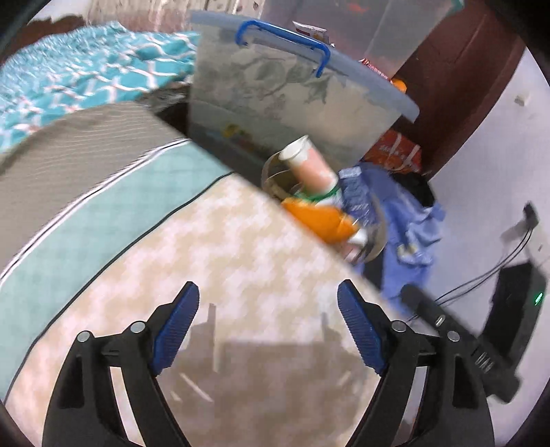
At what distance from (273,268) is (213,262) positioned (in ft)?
0.170

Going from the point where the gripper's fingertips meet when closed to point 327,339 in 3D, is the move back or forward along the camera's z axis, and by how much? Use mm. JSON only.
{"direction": "forward", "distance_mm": 29}

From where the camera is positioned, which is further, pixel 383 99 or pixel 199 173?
pixel 383 99

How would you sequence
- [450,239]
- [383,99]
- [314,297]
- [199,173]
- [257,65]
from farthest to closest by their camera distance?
1. [450,239]
2. [257,65]
3. [383,99]
4. [199,173]
5. [314,297]

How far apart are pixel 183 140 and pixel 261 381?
27.6 centimetres

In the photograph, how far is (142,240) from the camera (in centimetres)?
15.7

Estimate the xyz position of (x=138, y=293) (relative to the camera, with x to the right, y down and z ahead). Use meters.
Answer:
(-0.099, 0.049, 0.132)

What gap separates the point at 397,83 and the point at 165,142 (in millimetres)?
419

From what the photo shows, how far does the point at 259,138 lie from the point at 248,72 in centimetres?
13.9

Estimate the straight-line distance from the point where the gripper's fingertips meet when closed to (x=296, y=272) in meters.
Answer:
0.059

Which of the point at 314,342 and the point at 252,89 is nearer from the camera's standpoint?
the point at 314,342

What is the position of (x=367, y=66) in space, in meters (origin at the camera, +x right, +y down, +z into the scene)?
(0.146, -0.242, 0.217)

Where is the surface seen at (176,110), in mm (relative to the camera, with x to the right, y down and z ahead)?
(-228, -293, 419)

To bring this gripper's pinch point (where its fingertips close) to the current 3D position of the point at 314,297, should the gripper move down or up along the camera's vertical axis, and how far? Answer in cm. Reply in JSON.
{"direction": "down", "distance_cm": 2.6}

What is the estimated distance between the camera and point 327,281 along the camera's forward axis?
0.617 ft

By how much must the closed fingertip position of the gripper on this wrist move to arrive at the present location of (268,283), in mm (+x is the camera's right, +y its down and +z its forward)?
(0, 11, 42)

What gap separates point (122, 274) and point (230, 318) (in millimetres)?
94

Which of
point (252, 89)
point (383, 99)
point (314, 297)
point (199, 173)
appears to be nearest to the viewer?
point (314, 297)

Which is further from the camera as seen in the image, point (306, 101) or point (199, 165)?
point (306, 101)

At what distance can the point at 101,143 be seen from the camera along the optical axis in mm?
198

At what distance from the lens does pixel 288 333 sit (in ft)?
0.505

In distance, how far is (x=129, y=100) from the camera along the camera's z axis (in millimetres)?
276

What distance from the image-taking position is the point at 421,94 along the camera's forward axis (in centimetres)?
70.0

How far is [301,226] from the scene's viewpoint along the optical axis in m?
0.216

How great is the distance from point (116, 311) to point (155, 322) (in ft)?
0.269

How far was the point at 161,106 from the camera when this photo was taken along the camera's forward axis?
1.207ft

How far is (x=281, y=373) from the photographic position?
0.437ft
